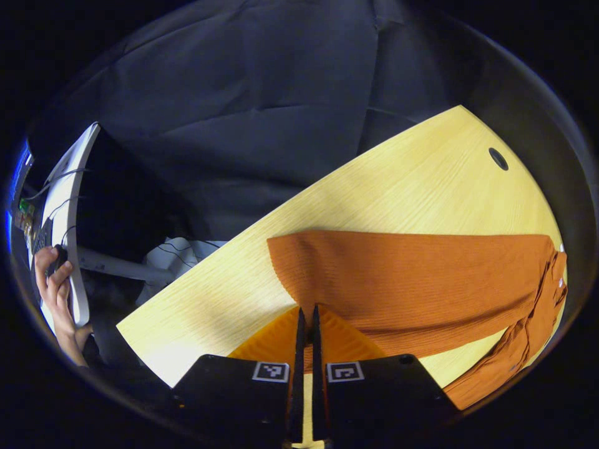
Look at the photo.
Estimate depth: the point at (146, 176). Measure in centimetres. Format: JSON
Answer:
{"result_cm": 61.3}
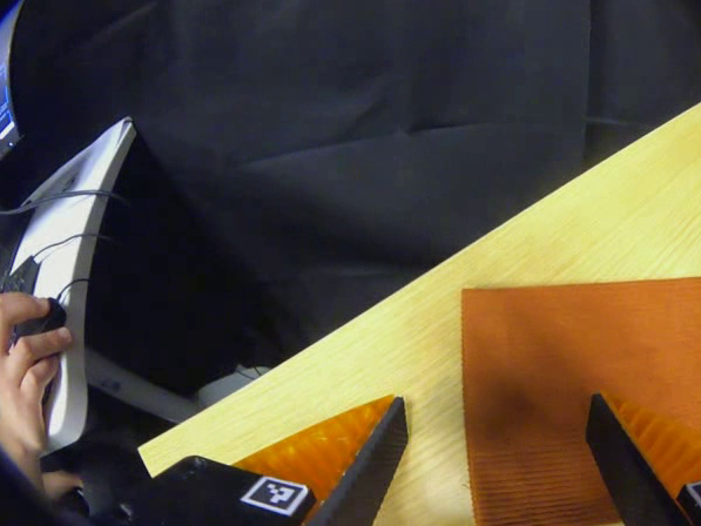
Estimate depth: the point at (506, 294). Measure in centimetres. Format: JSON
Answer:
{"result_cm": 16.5}
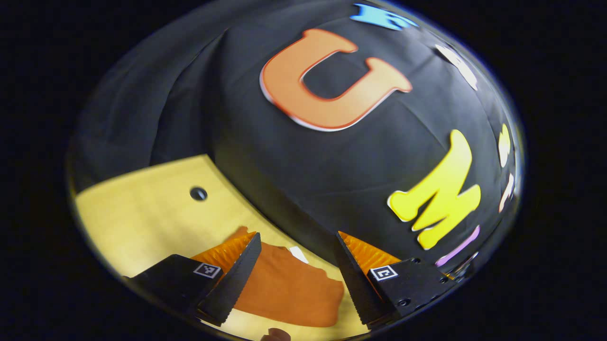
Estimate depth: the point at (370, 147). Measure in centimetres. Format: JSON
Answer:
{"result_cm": 35.2}
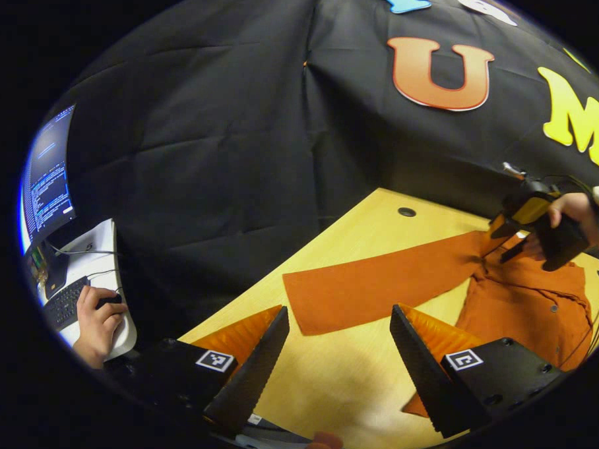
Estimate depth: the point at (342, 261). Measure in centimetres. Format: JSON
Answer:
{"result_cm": 36.1}
